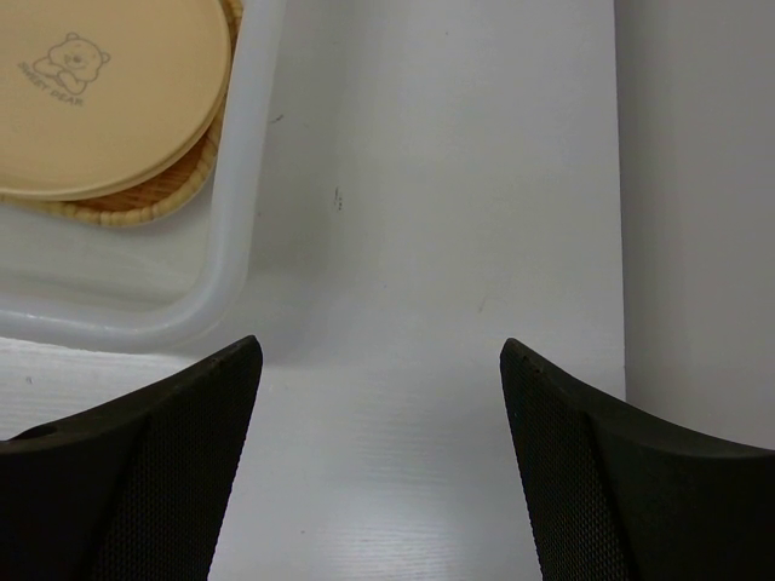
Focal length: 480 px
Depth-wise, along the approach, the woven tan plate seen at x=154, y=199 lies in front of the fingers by fifteen centimetres.
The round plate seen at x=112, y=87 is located twenty-seven centimetres from the end effector's fingertips.
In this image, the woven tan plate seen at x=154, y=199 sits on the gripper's left.
